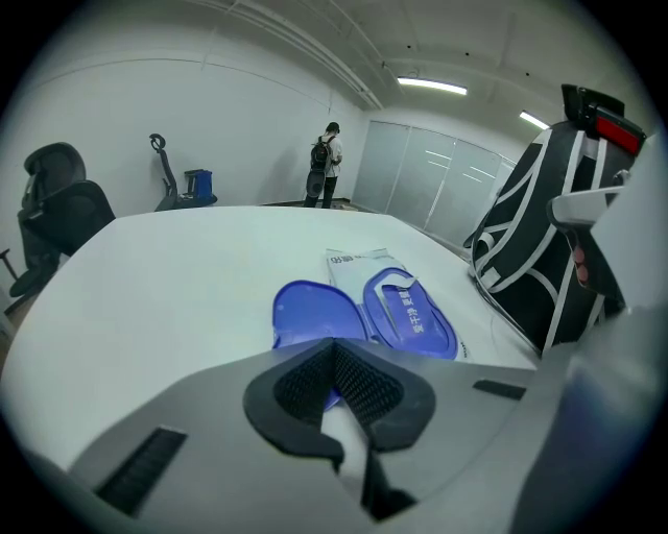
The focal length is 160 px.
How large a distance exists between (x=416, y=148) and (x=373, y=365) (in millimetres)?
4597

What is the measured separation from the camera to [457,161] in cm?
259.8

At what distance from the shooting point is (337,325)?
13.5 centimetres

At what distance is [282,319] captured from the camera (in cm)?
13.3

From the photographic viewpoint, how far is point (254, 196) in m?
2.43

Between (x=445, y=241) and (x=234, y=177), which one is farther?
(x=445, y=241)

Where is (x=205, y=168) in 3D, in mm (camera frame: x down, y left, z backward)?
(-1304, 1728, -1574)

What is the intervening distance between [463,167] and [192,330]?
4.51m

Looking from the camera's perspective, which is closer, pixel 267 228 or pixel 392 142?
pixel 267 228

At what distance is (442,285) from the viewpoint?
24.0cm

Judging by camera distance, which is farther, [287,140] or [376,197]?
[376,197]

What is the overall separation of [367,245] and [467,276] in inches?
9.43

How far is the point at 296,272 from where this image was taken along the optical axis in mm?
199

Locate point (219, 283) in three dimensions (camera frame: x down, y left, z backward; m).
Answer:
(0.021, 0.128, -0.155)

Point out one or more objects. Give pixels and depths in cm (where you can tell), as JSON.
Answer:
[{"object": "lid", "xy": [310, 309], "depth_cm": 14.2}, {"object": "person", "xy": [331, 168]}, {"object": "pack", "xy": [408, 313]}]

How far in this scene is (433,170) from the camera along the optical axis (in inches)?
118.10

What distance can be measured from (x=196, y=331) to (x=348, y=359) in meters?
0.13

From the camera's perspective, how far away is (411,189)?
346.8 cm
